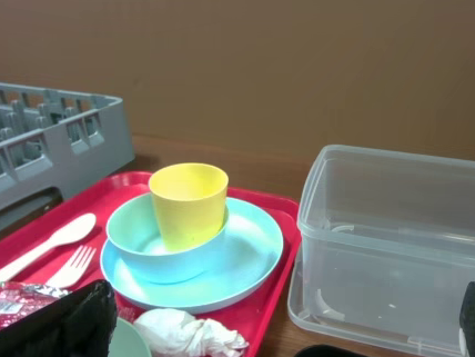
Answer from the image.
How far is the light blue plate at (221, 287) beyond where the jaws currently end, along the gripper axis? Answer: 19.2 centimetres
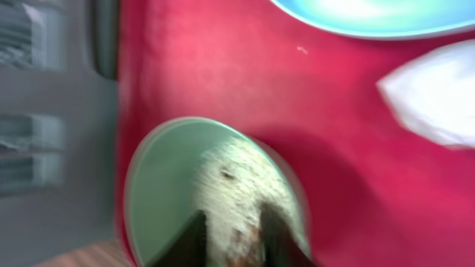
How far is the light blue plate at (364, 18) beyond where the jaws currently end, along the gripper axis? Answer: 6.4 centimetres
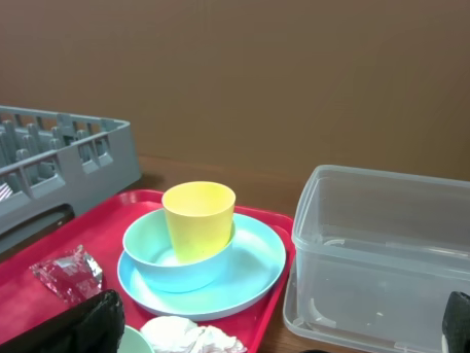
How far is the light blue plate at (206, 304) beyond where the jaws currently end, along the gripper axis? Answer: 18.2 centimetres
